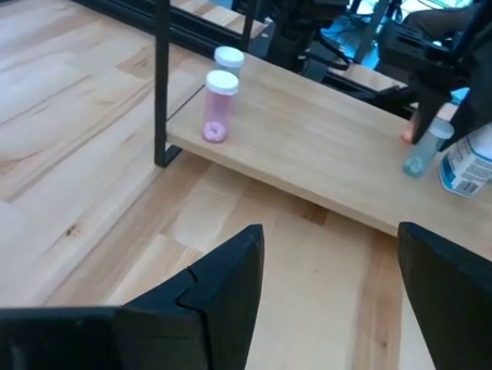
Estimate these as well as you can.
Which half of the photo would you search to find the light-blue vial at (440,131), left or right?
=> right
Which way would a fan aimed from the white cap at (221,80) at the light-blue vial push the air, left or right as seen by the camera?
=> right
